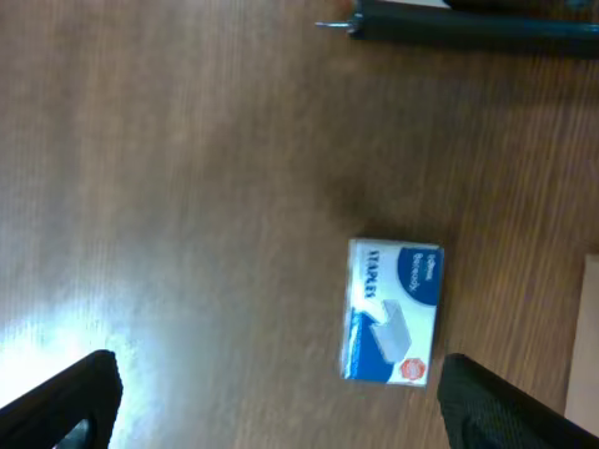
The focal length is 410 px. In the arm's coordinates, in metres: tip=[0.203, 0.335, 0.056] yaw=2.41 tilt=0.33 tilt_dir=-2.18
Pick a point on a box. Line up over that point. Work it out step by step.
Box: pixel (393, 267)
Where the gripper would land: (288, 292)
Gap right in the picture ≈ 0.038 m
Gap up in the picture ≈ 0.014 m
Picture right, in the arm's axes = (cos(yaw), sin(yaw)) = (cos(2.41), sin(2.41)) = (-0.744, 0.668)
Picture up, in the arm's axes = (-sin(yaw), cos(yaw)) = (-0.668, -0.744)
Move = gap right × picture right + gap up × picture up = 0.038 × (-0.744, 0.668) + 0.014 × (-0.668, -0.744) = (-0.038, 0.015) m
Target = tip + move = (0.203, 0.335) + (-0.038, 0.015) = (0.165, 0.350) m
Length of the move = √((-0.038)² + 0.015²) = 0.041 m
Lined up before the move (within 0.02 m)? 0.041 ≥ 0.02, so no
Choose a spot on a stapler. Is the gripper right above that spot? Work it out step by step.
Stapler: pixel (497, 25)
Where the gripper would land: (288, 292)
Gap right in the picture ≈ 0.070 m
Gap up in the picture ≈ 0.096 m
Picture right, in the arm's axes = (cos(yaw), sin(yaw)) = (cos(2.41), sin(2.41)) = (-0.744, 0.668)
Picture up, in the arm's axes = (-sin(yaw), cos(yaw)) = (-0.668, -0.744)
Move = gap right × picture right + gap up × picture up = 0.070 × (-0.744, 0.668) + 0.096 × (-0.668, -0.744) = (-0.116, -0.025) m
Target = tip + move = (0.203, 0.335) + (-0.116, -0.025) = (0.087, 0.310) m
Length of the move = √((-0.116)² + (-0.025)²) = 0.119 m
Lined up (within 0.02 m)? 0.119 ≥ 0.02, so no
